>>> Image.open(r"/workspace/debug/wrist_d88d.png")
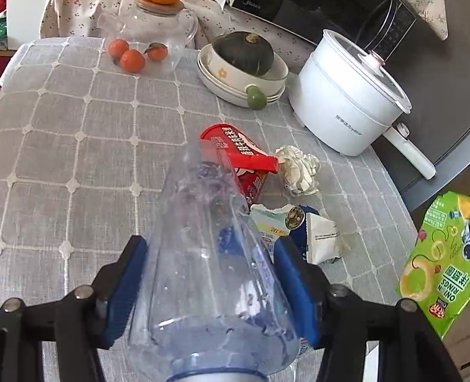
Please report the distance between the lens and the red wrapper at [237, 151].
around 11.3 inches
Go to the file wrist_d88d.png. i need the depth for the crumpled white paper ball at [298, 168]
around 13.6 inches
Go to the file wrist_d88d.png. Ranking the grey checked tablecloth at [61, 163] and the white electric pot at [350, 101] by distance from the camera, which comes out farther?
the white electric pot
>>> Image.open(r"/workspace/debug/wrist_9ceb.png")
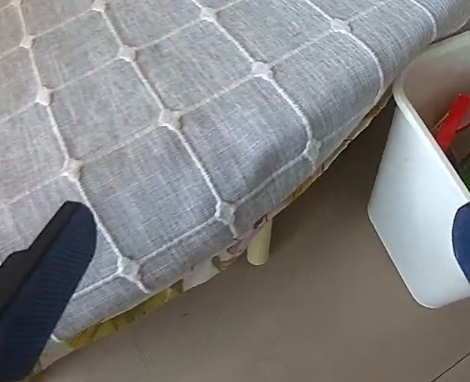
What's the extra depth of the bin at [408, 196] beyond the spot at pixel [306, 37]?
around 3.8 inches
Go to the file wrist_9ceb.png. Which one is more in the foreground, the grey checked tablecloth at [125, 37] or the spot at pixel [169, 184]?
the spot at pixel [169, 184]
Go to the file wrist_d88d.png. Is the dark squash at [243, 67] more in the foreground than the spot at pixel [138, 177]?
no
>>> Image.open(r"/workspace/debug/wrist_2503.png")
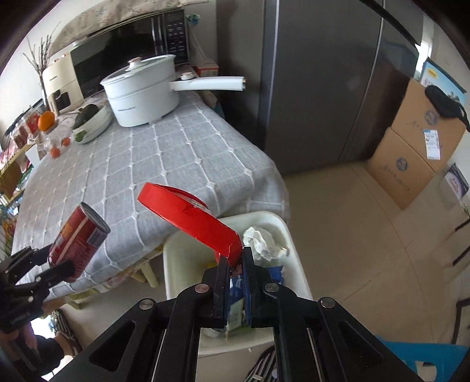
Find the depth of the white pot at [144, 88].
around 13.7 inches
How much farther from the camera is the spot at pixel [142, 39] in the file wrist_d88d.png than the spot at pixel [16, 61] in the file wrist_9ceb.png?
2.7 inches
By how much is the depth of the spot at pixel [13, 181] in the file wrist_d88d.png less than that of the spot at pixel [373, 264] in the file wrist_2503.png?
12.9 inches
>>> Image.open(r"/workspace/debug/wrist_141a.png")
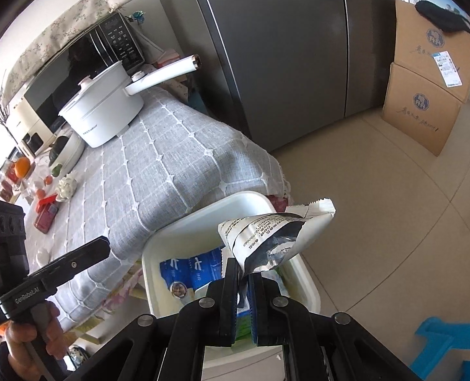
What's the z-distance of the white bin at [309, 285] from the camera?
around 8.0 inches
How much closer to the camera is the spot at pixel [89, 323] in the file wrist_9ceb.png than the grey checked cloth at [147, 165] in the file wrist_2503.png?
3.4 inches
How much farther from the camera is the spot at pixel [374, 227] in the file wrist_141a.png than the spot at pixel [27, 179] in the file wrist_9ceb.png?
8.1 inches
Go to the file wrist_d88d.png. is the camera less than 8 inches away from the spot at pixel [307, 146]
no
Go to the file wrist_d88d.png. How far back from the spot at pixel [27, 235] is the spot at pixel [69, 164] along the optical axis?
around 2.4 inches
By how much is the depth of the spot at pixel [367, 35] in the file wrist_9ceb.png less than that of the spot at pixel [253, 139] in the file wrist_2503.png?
13.2 inches
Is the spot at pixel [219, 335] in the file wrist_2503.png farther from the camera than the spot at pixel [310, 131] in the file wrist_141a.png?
no
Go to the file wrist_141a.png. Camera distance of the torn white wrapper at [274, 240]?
around 3.5 inches
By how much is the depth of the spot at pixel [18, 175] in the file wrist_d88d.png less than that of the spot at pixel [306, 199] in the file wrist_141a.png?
14.6 inches
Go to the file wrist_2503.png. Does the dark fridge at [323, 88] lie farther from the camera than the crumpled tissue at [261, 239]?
yes
